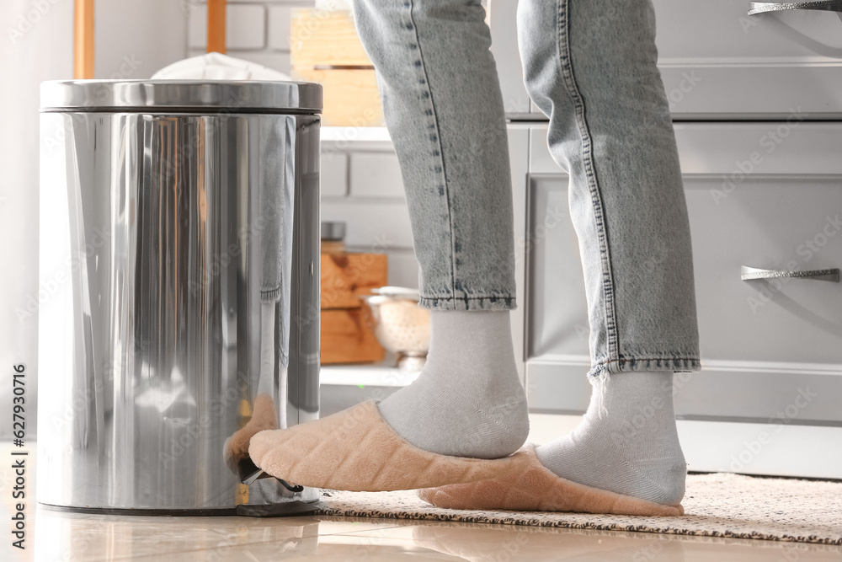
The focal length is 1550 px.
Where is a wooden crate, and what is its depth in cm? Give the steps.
Position in the image: (335, 66)
Edge pixels: (303, 8), (368, 125)
Size in the image = sqrt((368 - 303)**2 + (125 - 8)**2) = 134 px
Physical size ~ 20.2 cm
Depth = focal length * physical size / size in the image = 1550 * 20.2 / 134 = 233.7 cm
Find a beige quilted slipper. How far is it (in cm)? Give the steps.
Position in the image: (365, 456)
Edge pixels: (251, 446), (524, 468)
Size in the image = sqrt((524 - 251)**2 + (468 - 446)**2) = 274 px
Physical size ~ 24.5 cm
Depth = focal length * physical size / size in the image = 1550 * 24.5 / 274 = 138.6 cm
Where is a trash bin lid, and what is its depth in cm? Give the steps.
Position in the image: (178, 95)
Edge pixels: (41, 95), (319, 98)
Size in the image = sqrt((319 - 41)**2 + (98 - 95)**2) = 278 px
Physical size ~ 26.1 cm
Depth = focal length * physical size / size in the image = 1550 * 26.1 / 278 = 145.5 cm
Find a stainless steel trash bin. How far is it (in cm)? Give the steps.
Position in the image: (172, 286)
Edge pixels: (145, 511), (199, 83)
Size in the image = sqrt((199 - 145)**2 + (511 - 83)**2) = 431 px
Physical size ~ 40.5 cm
Depth = focal length * physical size / size in the image = 1550 * 40.5 / 431 = 145.6 cm
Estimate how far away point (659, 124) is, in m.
1.49
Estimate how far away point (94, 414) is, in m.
1.46
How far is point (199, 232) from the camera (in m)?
1.45
